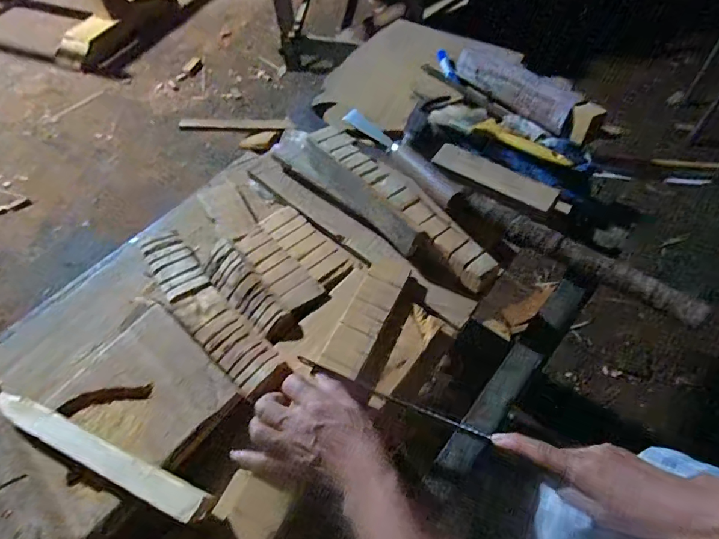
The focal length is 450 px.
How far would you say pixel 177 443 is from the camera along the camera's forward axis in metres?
0.417

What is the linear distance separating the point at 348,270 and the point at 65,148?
1780 millimetres

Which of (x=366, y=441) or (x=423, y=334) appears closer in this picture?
(x=366, y=441)

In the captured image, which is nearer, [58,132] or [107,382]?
[107,382]

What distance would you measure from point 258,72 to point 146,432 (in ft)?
6.398

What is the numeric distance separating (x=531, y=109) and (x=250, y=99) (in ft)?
5.631

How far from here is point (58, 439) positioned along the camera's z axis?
0.418m

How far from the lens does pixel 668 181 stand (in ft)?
2.005

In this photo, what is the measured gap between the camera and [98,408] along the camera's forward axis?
0.452 m

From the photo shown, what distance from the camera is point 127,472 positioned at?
392mm

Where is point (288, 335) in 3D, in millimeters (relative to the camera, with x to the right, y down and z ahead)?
(-75, 71, 485)

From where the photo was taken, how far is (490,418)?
45.6 centimetres

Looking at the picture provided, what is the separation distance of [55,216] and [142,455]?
1.527 meters

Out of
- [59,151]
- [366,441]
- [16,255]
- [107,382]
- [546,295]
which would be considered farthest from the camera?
[59,151]

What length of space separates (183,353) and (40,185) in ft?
5.397

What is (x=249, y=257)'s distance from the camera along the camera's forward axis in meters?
0.554

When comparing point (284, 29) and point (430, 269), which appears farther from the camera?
point (284, 29)

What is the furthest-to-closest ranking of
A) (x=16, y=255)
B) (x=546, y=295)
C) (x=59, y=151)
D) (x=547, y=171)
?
(x=59, y=151) → (x=16, y=255) → (x=547, y=171) → (x=546, y=295)

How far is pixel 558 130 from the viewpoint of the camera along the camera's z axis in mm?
638

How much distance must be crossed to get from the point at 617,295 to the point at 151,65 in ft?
7.447

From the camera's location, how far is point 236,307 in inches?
19.78

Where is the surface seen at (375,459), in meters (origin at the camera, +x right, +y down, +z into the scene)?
(0.014, 0.154, 0.360)

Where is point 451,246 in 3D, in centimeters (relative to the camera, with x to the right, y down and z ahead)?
(10.6, -2.6, 50.6)
